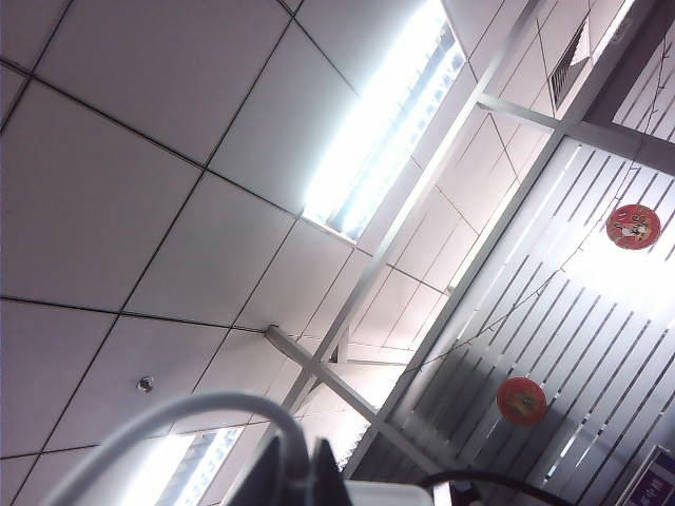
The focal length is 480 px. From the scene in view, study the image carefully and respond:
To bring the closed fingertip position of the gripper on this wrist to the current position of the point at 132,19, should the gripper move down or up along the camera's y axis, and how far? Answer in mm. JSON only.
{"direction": "up", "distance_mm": 620}

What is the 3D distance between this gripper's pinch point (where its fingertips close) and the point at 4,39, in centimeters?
127.8

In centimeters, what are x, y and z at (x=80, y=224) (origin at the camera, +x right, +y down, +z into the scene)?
(-74.0, -8.4, 134.1)

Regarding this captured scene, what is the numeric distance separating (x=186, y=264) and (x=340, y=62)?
36.35 inches

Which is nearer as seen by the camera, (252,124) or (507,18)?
(252,124)

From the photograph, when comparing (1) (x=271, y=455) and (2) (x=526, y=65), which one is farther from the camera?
(2) (x=526, y=65)

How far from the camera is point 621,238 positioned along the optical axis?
169.0cm

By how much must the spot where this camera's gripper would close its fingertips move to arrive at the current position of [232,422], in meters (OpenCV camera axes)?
(-0.555, 0.793, 2.280)

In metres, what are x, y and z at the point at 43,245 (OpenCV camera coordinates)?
(-0.813, -0.025, 1.293)

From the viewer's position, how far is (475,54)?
95.35 inches

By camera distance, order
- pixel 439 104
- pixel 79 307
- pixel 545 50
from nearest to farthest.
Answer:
1. pixel 79 307
2. pixel 439 104
3. pixel 545 50

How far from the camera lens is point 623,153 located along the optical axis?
1.706 metres

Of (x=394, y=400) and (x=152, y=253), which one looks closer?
(x=152, y=253)

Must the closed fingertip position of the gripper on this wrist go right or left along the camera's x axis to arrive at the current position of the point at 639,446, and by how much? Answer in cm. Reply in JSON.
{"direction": "right", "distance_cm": 93.7}

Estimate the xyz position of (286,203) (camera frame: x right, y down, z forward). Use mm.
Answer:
(-242, -202, 1916)

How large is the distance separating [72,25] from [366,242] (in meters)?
1.649

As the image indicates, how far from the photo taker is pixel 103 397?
1.695 metres

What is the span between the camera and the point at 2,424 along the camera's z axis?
4.741ft

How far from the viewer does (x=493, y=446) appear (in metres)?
1.735

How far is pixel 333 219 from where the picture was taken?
2.199 meters

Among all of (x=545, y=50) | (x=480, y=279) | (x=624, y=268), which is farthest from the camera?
(x=545, y=50)

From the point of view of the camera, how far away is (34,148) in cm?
116.7

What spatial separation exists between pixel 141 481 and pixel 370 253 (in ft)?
4.919

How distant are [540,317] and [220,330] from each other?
49.32 inches

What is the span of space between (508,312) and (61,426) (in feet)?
5.330

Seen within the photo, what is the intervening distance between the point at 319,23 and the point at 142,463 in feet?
6.117

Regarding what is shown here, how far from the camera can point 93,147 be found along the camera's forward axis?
126.8cm
